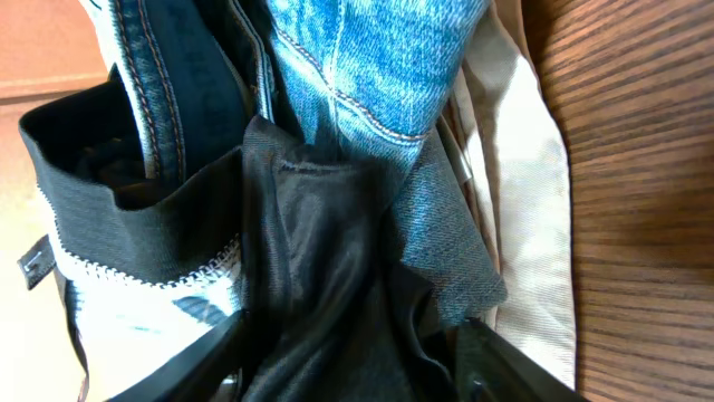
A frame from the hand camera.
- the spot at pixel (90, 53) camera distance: 31 centimetres.
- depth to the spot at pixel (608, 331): 11 centimetres.
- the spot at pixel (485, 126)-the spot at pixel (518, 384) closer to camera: The spot at pixel (518, 384).
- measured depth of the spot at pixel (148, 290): 8 centimetres.
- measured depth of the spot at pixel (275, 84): 12 centimetres.
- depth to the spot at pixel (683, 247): 9 centimetres.
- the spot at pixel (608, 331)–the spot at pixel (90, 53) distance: 40 centimetres.
